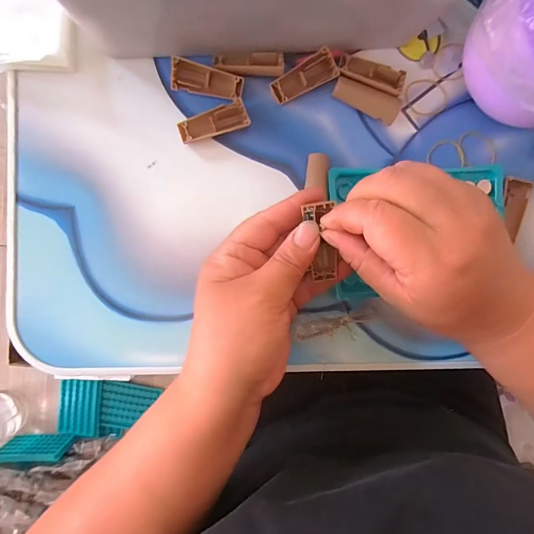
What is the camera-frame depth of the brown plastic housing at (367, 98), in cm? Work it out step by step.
Edge pixels: (335, 83), (398, 114)
Physical size across the view ≈ 5.1 cm
Size in pixels = √((398 − 335)² + (114 − 83)²) = 70 px
Focal length ≈ 360 px
Distance = focal length × physical size ÷ size in pixels = 360 × 5.1 ÷ 70 = 26.2 cm
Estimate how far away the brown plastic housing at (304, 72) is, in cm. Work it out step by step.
Edge pixels: (271, 92), (335, 60)
Physical size across the view ≈ 5.2 cm
Size in pixels = √((335 − 271)² + (92 − 60)²) = 72 px
Distance = focal length × physical size ÷ size in pixels = 360 × 5.2 ÷ 72 = 26.0 cm
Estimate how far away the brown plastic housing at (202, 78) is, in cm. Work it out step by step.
Edge pixels: (171, 72), (243, 85)
Physical size across the view ≈ 5.1 cm
Size in pixels = √((243 − 171)² + (85 − 72)²) = 73 px
Distance = focal length × physical size ÷ size in pixels = 360 × 5.1 ÷ 73 = 25.2 cm
